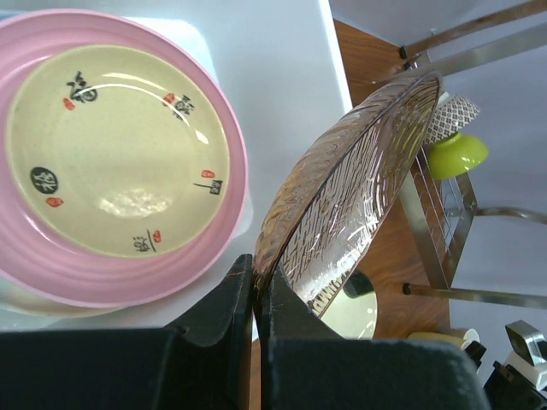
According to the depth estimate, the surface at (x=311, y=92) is 28.8 centimetres from the camera.
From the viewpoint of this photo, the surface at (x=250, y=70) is 32.8 centimetres away.
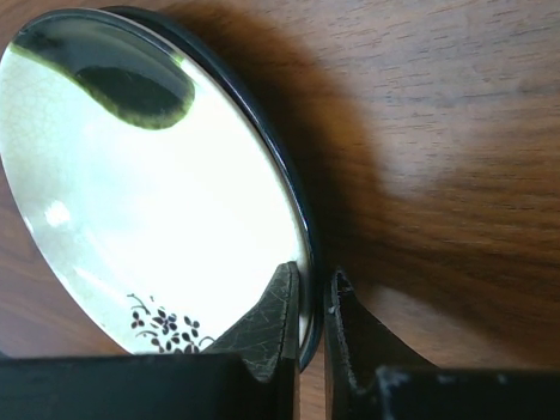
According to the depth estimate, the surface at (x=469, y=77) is 10.7 centimetres from the camera.
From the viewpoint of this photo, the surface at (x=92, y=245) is 22.7 centimetres away.
